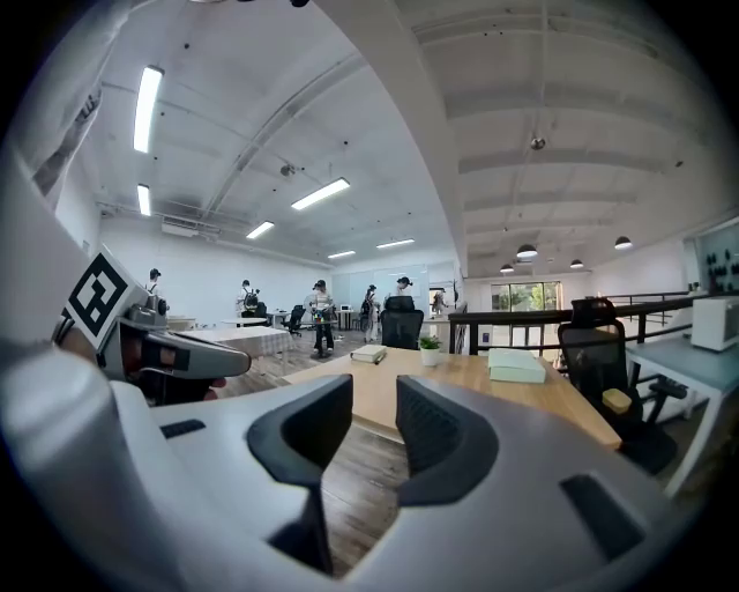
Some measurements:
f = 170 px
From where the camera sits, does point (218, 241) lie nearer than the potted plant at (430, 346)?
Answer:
no
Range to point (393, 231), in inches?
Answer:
225.4
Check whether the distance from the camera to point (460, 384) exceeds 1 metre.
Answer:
no
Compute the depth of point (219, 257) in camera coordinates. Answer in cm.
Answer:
407.1
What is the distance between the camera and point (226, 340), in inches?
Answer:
53.0
